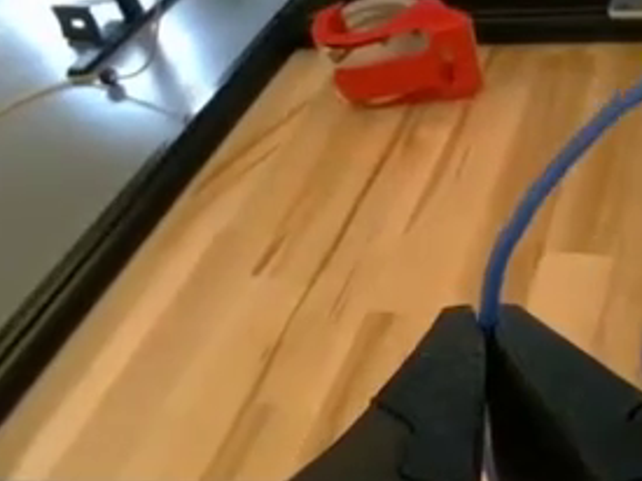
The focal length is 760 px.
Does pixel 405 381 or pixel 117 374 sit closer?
pixel 405 381

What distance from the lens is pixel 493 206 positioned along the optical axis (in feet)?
1.499

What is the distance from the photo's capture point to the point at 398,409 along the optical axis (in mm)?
73

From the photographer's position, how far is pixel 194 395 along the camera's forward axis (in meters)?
0.421

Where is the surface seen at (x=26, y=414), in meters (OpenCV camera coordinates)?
(-0.164, 0.098, 0.449)

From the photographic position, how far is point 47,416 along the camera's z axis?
0.443 m

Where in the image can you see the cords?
(561,162)

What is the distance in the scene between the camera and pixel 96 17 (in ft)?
10.086

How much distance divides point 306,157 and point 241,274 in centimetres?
11.6

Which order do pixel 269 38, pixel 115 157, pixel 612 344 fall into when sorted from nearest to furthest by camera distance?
1. pixel 612 344
2. pixel 269 38
3. pixel 115 157

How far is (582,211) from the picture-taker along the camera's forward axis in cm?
43.1

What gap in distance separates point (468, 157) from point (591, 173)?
8.5 cm

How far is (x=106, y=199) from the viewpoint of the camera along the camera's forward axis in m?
2.160

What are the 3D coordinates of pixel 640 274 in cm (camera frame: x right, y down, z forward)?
(17.0, 1.8, 38.5)

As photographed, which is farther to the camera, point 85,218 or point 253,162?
point 85,218

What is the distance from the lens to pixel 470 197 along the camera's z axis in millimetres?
469

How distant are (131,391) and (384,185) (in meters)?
0.201

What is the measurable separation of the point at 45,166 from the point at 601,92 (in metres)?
2.149
